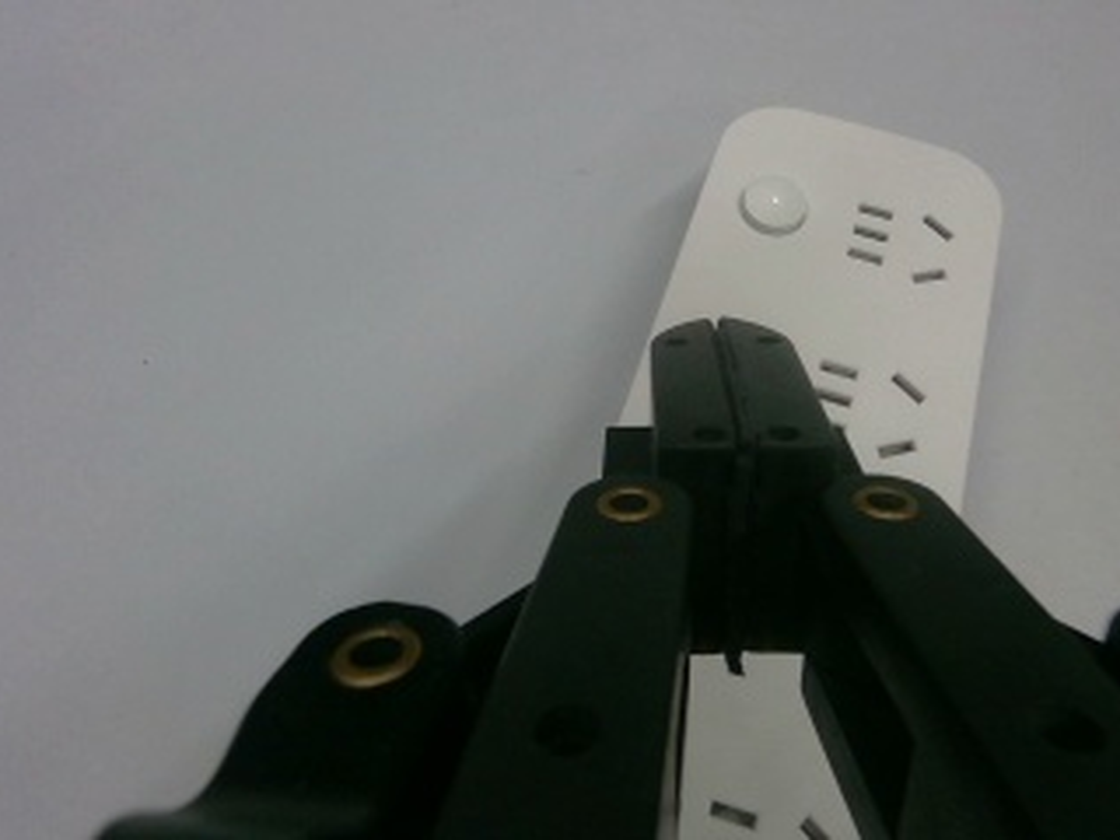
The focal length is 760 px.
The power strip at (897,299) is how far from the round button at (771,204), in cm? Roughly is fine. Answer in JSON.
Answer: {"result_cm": 4}
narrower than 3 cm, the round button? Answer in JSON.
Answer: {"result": true}
